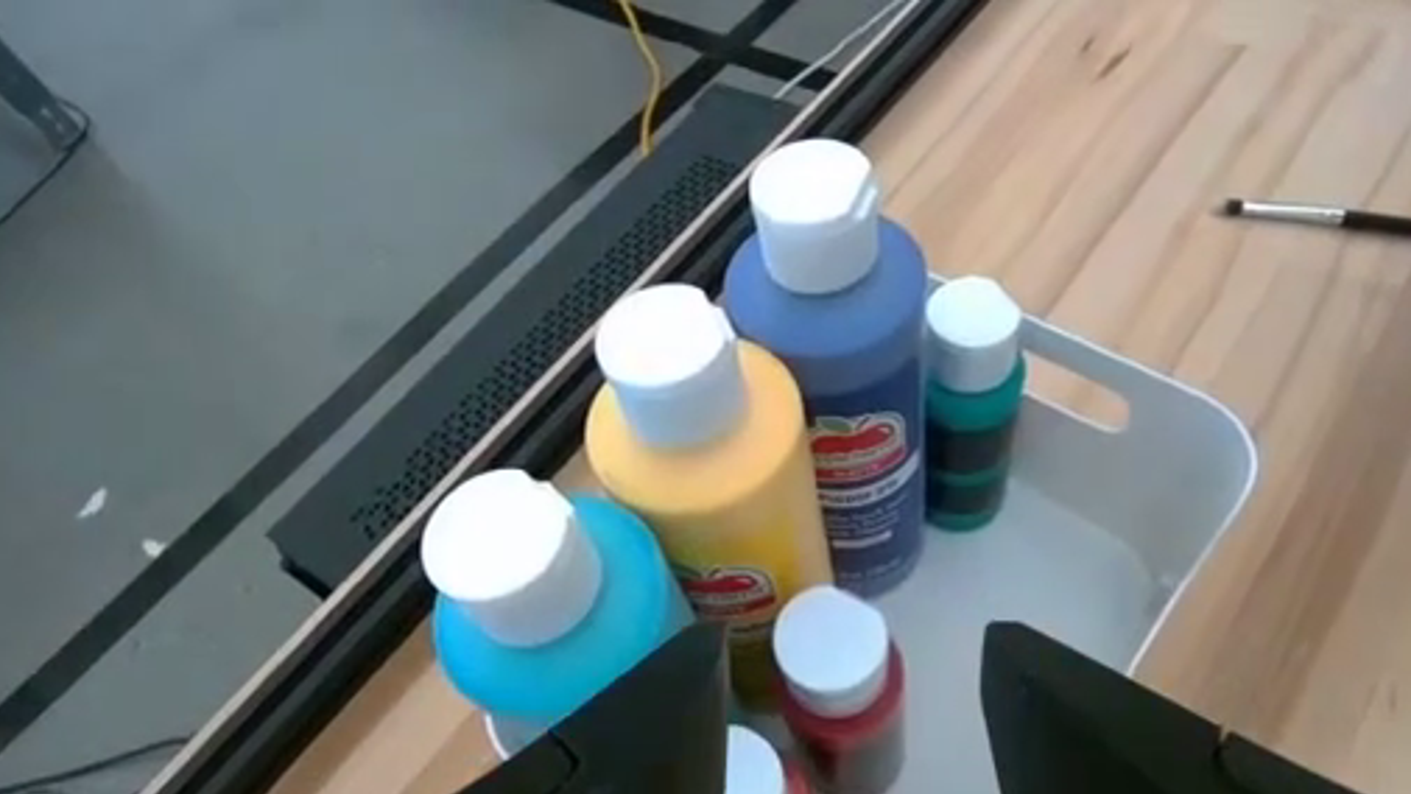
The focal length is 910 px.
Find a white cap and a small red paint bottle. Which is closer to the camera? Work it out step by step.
White cap: at (512, 560), depth ≈ 15.6 cm
Small red paint bottle: at (836, 652), depth ≈ 20.9 cm
Compare the depths: 15.6 < 20.9
Closer: white cap
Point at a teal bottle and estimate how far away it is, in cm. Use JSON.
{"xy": [973, 311], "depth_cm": 25.5}
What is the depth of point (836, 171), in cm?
19.6
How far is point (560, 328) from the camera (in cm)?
62.3
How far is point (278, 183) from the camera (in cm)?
189.6
